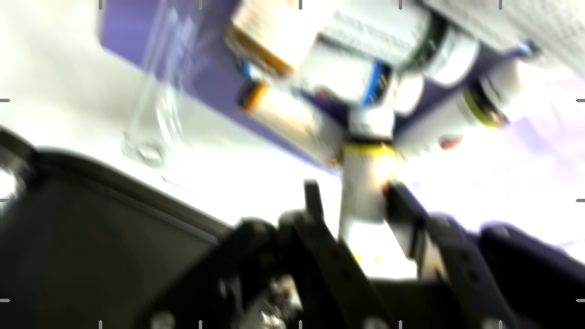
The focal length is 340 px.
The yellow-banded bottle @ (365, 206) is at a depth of 163 millimetres.
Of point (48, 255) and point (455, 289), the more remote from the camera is point (48, 255).
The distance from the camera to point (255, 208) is 286 millimetres.
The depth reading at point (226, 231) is 315 millimetres.
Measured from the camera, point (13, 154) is 268 millimetres away.
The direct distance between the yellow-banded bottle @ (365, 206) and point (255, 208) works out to 141 millimetres.
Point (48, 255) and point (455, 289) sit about 295 millimetres from each other.
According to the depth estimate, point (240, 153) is 231 millimetres from the camera.
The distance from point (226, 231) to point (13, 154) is 182 millimetres.
